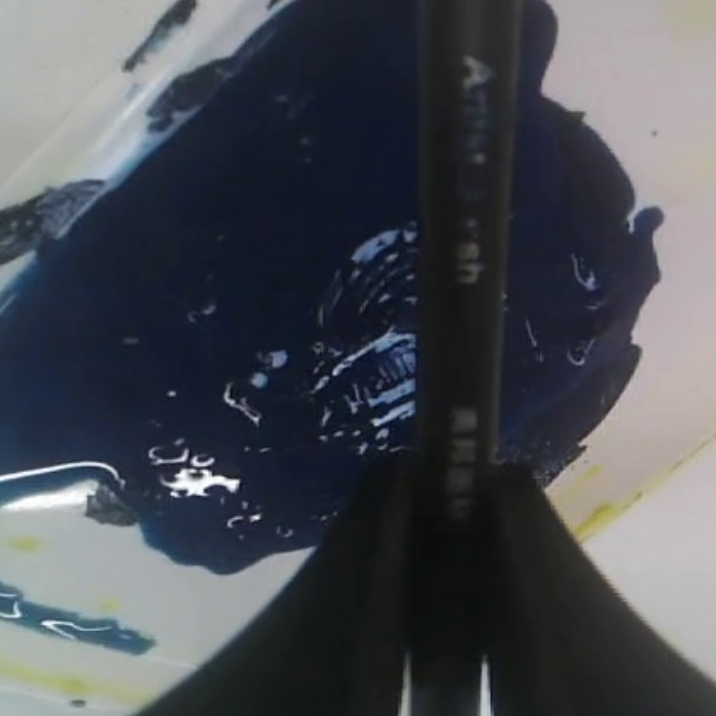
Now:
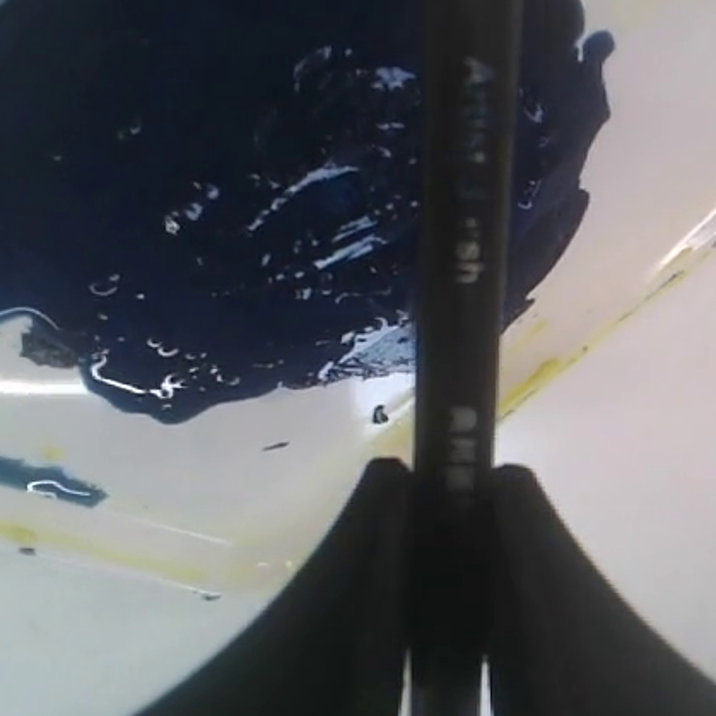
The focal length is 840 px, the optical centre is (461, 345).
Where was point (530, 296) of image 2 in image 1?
[582, 443]
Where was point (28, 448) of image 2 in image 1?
[86, 602]
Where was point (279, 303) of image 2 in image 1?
[335, 458]
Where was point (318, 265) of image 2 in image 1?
[375, 423]
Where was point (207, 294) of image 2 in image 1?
[266, 454]
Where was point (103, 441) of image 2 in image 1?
[157, 593]
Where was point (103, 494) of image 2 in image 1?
[153, 643]
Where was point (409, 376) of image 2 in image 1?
hidden
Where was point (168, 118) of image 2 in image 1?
[238, 299]
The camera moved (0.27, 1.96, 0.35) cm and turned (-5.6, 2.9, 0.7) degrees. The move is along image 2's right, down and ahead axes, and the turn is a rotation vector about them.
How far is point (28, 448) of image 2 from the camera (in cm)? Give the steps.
Match in image 1: (86, 602)
Lens distortion: small
Without the rotation = (86, 602) rotated by (5.6, -2.9, -0.7) degrees = (47, 524)
Parallax in y = 524 − 448 = 76 px
Pixels from centre = 524 − 345 = 179 px
Depth = (focal length × move down − pixels from centre × move ahead) ÷ parallax = (840 × 1.96 − 179 × 0.35) ÷ 76 = (1646.4 − 62.65) ÷ 76 = 1583.75 ÷ 76 = 20.8 cm
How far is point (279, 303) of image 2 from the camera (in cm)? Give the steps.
Match in image 1: (335, 458)
Lens distortion: small
Without the rotation = (335, 458) rotated by (5.6, -2.9, -0.7) degrees = (293, 378)
Parallax in y = 378 − 303 = 75 px
Pixels from centre = 378 − 345 = 33 px
Depth = (focal length × move down − pixels from centre × move ahead) ÷ parallax = (840 × 1.96 − 33 × 0.35) ÷ 75 = (1646.4 − 11.55) ÷ 75 = 1634.85 ÷ 75 = 21.8 cm
